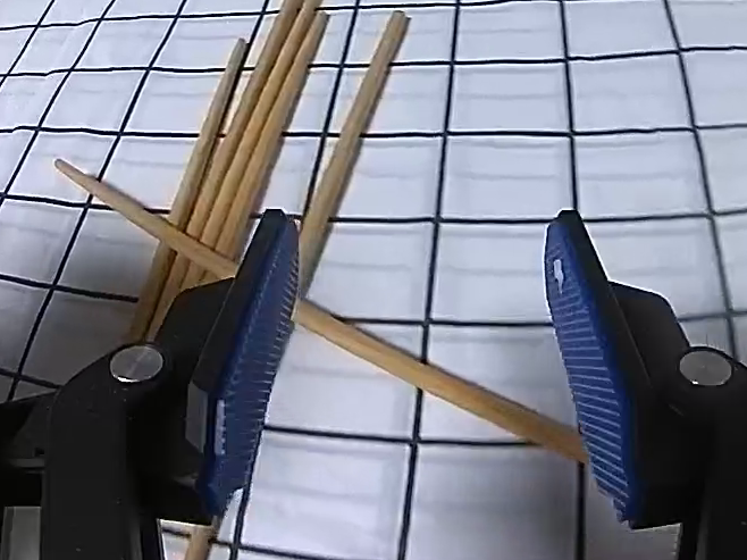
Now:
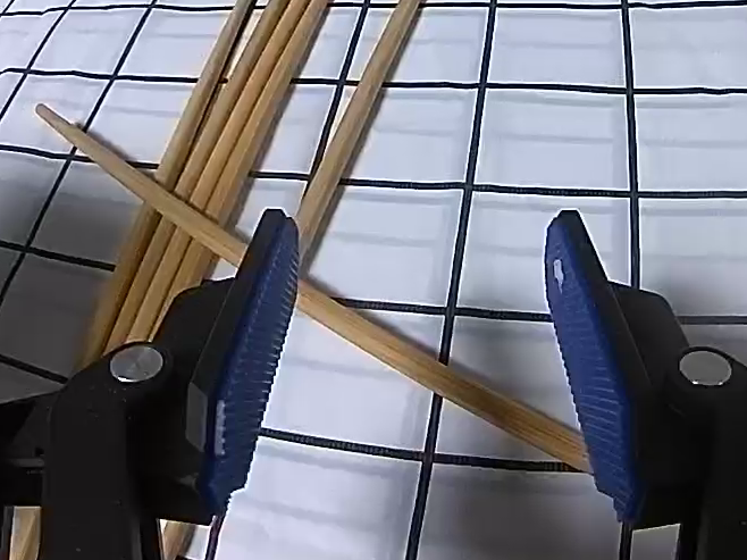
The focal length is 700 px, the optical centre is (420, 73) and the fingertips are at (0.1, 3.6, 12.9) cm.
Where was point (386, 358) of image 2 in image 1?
[376, 361]
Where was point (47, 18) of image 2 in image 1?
[51, 79]
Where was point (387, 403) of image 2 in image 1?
[378, 399]
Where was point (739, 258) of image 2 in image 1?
[667, 271]
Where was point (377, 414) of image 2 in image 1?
[370, 409]
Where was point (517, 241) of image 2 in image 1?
[481, 263]
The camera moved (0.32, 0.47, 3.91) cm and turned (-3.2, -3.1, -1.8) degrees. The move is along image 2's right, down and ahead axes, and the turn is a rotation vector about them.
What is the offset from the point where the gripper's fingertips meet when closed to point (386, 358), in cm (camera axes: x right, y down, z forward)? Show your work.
In image 1: (376, 361)
Lens distortion: too large to triangulate
Estimated depth ≈ 16.4 cm
Right of the camera ≈ -0.9 cm
Down from the camera ≈ 7.1 cm
Offset = (right, down, depth) − fingertips = (-0.9, 7.1, 16.4) − (0.1, 3.6, 12.9) = (-1.0, 3.5, 3.5) cm
Is that point where the fingertips would close? no
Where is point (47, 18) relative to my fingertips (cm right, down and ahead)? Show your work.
In image 1: (51, 79)
Lens distortion: significant, but it mostly cancels in the depth
Without the rotation = (51, 79) rotated by (3.2, 3.1, 1.8) degrees = (98, 30)
Disparity in x = 98 − 47 = 51 px
Pixels from centre = 98 − 420 = -322 px
Depth = (focal length × move right − pixels from centre × move ahead) / disparity = (700 × 0.32 − (-322) × 3.91) / 51 = (224 − (-1259.02)) / 51 = 1483.02 / 51 = 29.1 cm
Right of the camera ≈ -17.4 cm
Down from the camera ≈ -2.5 cm
Offset = (right, down, depth) − fingertips = (-17.4, -2.5, 29.1) − (0.1, 3.6, 12.9) = (-17.5, -6.1, 16.2) cm
Is that point where the fingertips would close? no
